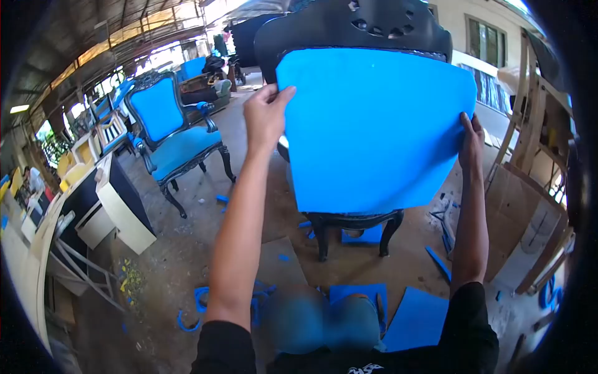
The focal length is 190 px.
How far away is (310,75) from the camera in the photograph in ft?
0.94

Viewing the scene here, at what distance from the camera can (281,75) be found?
0.28 metres

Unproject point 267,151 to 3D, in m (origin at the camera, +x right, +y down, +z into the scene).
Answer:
(-0.035, -0.048, 0.283)

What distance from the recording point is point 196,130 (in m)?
1.46

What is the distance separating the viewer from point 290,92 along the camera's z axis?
29.3 cm

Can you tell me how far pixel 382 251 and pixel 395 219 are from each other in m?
0.28

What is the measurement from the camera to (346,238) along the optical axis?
40.33 inches

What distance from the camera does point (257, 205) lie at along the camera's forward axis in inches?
11.43

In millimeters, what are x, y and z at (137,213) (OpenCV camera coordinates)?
(-1373, 267, 1296)

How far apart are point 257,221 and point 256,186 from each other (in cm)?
5.4

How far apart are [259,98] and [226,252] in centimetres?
24.6

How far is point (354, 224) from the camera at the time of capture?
0.71m

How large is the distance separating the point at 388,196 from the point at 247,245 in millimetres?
381

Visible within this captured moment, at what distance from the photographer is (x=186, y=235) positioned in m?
1.19

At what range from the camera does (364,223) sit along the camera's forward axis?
2.302 ft

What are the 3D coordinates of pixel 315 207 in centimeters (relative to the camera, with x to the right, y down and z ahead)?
(6.8, 6.5, 52.1)
